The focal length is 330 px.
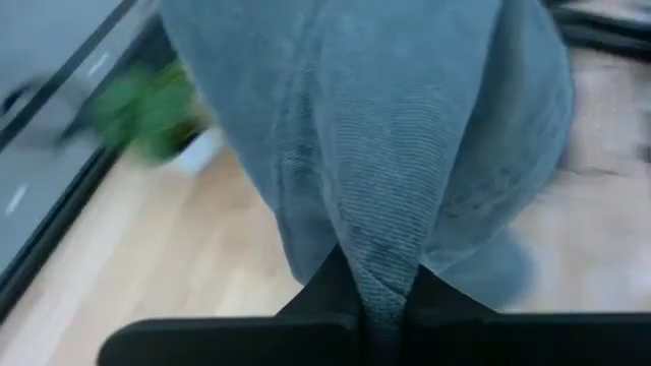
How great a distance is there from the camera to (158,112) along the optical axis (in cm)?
31.8

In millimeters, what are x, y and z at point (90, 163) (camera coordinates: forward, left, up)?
(426, 311, 30)

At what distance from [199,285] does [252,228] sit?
8.9 cm

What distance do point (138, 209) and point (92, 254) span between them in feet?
0.236

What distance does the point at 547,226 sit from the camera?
432 millimetres

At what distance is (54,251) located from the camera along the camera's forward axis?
39.0 cm

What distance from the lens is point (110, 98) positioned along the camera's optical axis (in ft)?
1.099

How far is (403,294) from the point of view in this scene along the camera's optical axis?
0.066m

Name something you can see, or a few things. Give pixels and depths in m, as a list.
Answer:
- blue-grey hat (378, 275): 0.074 m

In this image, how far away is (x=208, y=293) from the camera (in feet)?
1.249

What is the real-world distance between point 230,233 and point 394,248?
1.191ft

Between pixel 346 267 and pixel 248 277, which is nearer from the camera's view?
pixel 346 267

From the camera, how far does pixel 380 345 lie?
0.230ft

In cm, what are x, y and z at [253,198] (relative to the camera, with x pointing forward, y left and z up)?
(42.8, 9.7, -1.6)

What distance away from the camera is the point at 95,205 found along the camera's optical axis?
1.356 ft

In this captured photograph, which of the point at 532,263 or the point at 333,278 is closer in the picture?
the point at 333,278

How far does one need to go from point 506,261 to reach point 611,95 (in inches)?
14.46
